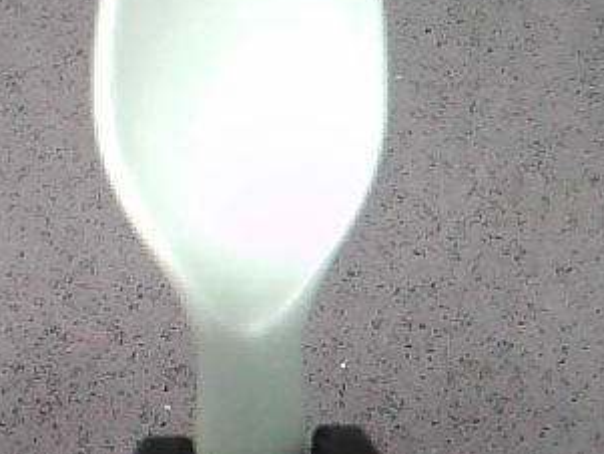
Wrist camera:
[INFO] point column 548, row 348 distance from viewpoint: 42.7 cm.
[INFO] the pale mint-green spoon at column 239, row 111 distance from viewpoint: 10.6 cm.
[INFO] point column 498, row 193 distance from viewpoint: 45.5 cm.
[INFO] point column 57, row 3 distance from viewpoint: 47.9 cm.
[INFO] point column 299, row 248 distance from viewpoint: 11.0 cm.
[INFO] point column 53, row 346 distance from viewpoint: 40.8 cm.
